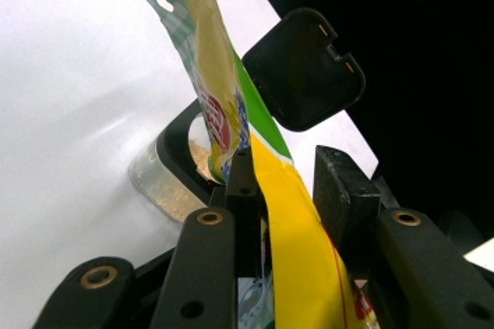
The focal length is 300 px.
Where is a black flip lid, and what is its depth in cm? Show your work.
Location: (303, 67)
Endpoints: (272, 29), (332, 113)
Apparent span = √((332 - 272)² + (113 - 29)²) = 103 px
Actual span ≈ 7.1 cm
Depth = focal length · actual span / apparent span = 300 · 7.1 / 103 = 20.7 cm
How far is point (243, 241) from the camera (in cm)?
8.4
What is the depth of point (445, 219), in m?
0.375
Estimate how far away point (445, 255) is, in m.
0.063
